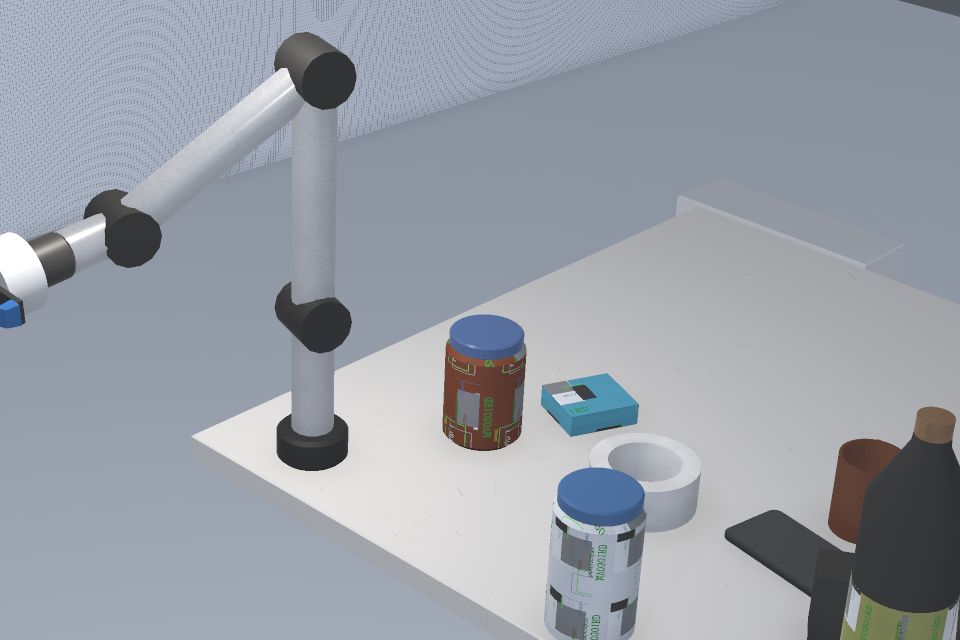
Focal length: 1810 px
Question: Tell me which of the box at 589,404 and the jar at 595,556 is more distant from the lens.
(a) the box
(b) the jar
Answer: (a) the box

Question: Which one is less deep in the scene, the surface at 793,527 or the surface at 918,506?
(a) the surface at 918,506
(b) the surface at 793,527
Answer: (a) the surface at 918,506

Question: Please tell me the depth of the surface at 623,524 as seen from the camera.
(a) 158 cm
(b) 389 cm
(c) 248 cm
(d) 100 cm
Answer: (a) 158 cm

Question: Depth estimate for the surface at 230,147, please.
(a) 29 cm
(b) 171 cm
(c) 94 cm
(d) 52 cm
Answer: (b) 171 cm

